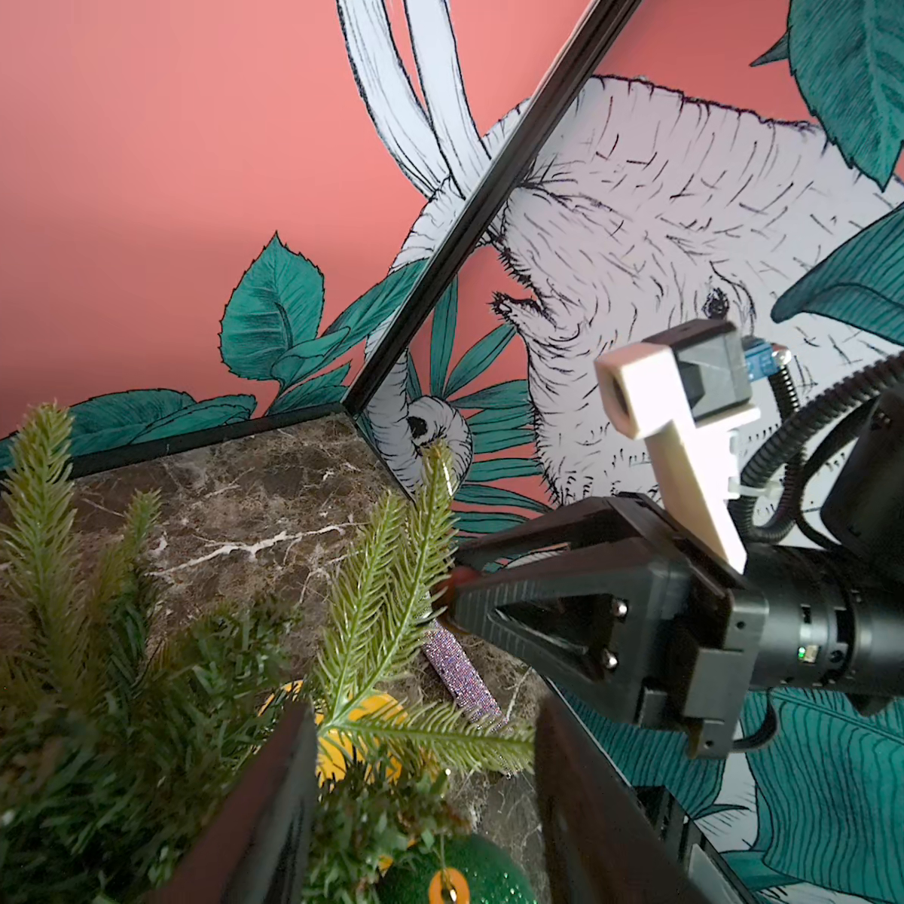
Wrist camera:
which way in the cam pic up or down so the jaws face the glittery green ball at [483, 864] -> Down, in its own frame.
How far is the glittery green ball at [483, 864] beyond where the jaws currently end, along the gripper axis? Measure in mm. -> Looks like 22 millimeters.
The glittery green ball at [483, 864] sideways from the fingers: how far? Measure in mm. -> 19 millimeters to the right to line up with the glittery green ball at [483, 864].
